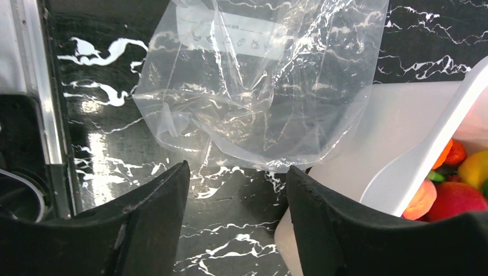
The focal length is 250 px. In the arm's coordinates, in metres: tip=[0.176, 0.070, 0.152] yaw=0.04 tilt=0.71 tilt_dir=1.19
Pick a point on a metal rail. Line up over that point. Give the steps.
Metal rail: pixel (29, 86)
Spot straight below the gripper: (197, 128)
Error right in the image ≈ -0.150 m
Error up in the image ≈ 0.048 m
Image right, in the arm's axes = (cos(yaw), sin(yaw)) = (cos(0.04), sin(0.04)) = (0.999, 0.040)
Image up, in the arm's axes = (-sin(yaw), cos(yaw)) = (-0.040, 0.999)
Move = error right * image right + error up * image up = -0.150 * (0.999, 0.040) + 0.048 * (-0.040, 0.999) = (-0.152, 0.042) m
New position = tip + move = (0.176, 0.070) + (-0.152, 0.042) = (0.024, 0.112) m
Length of the move = sqrt((-0.152)^2 + 0.042^2) = 0.158 m
Already lined up (within 0.02 m)? 0.158 >= 0.02, so no
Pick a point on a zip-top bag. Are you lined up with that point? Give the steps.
Zip-top bag: pixel (259, 103)
Spot straight below the gripper: (197, 128)
Error right in the image ≈ 0.075 m
Error up in the image ≈ 0.025 m
Image right, in the arm's axes = (cos(yaw), sin(yaw)) = (cos(0.04), sin(0.04)) = (0.999, 0.040)
Image up, in the arm's axes = (-sin(yaw), cos(yaw)) = (-0.040, 0.999)
Move = error right * image right + error up * image up = 0.075 * (0.999, 0.040) + 0.025 * (-0.040, 0.999) = (0.074, 0.028) m
New position = tip + move = (0.176, 0.070) + (0.074, 0.028) = (0.250, 0.098) m
Length of the move = sqrt(0.074^2 + 0.028^2) = 0.079 m
Lined up (within 0.02 m)? 0.079 >= 0.02, so no
